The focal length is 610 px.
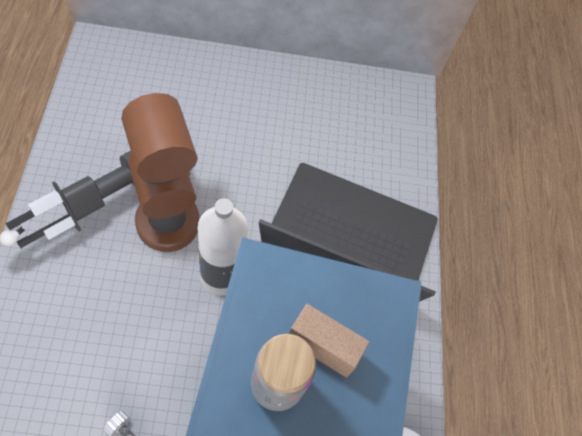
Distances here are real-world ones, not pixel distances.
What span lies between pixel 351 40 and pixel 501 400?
140.1 centimetres

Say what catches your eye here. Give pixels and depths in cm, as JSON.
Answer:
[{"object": "jar", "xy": [282, 372], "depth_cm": 65.2}, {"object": "bottle", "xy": [219, 245], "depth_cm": 105.6}, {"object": "bulb", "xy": [10, 236], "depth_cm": 113.4}, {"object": "laptop", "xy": [351, 225], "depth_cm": 136.3}]

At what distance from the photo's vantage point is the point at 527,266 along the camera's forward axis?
2.426m

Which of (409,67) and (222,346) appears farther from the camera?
(409,67)

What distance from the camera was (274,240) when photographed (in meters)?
1.225

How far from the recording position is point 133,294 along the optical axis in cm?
124.6

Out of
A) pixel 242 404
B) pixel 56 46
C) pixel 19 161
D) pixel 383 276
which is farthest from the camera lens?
pixel 56 46

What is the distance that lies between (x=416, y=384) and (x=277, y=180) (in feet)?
1.769

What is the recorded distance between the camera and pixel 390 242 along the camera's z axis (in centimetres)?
135.6

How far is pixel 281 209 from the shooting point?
53.61 inches

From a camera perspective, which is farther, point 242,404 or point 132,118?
point 132,118

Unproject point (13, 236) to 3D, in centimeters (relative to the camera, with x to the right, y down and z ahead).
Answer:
(-51.7, 3.5, 113.8)

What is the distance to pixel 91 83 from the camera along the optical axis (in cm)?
147.2

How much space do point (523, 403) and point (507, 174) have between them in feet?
3.167

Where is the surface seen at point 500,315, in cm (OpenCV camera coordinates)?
(79.4, 37.0, 231.8)

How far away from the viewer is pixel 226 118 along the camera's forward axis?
4.830 feet

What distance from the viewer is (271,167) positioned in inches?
56.04

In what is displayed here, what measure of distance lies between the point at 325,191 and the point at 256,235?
19.1cm
